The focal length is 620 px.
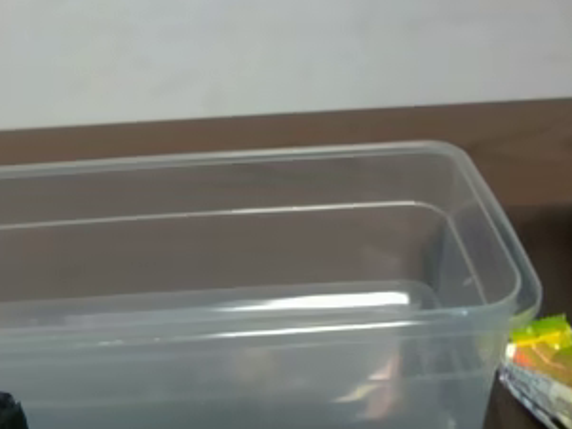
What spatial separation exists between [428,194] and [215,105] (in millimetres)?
348

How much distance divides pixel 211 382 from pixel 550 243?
0.278 metres

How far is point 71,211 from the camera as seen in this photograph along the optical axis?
1.088ft

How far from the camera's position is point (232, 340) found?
0.678 feet

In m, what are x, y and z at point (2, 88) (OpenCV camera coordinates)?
(-0.277, -0.124, 0.608)

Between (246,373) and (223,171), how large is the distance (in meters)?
0.132

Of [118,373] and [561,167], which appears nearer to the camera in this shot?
[118,373]

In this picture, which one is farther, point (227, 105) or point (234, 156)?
point (227, 105)

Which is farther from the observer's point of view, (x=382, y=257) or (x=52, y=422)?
(x=382, y=257)

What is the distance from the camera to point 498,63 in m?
0.596

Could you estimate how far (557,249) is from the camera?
399mm

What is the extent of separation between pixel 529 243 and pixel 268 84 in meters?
0.306

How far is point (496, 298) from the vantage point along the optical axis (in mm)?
237

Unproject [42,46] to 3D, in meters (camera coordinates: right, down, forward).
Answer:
(-0.230, -0.160, 0.587)

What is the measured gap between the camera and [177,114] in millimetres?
625

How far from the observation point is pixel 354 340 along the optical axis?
0.206m

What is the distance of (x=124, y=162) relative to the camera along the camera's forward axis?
12.68 inches
